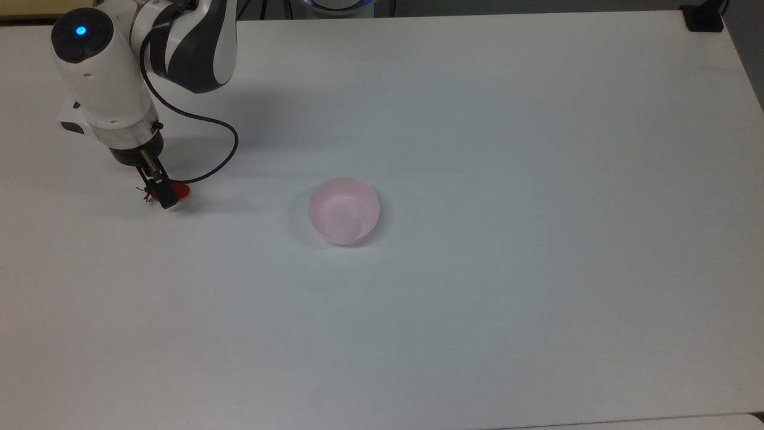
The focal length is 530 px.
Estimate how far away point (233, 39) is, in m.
0.690
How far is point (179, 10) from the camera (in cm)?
66.9
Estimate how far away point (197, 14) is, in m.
0.659
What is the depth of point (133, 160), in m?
0.771
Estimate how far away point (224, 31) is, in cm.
67.0
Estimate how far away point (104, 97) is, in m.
0.634
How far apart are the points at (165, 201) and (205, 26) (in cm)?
30.1
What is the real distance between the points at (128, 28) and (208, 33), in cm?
9.6
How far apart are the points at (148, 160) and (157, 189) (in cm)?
4.6
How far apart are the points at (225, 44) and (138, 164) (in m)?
0.238
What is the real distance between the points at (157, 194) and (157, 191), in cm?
0.8
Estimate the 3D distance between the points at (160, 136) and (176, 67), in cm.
15.2
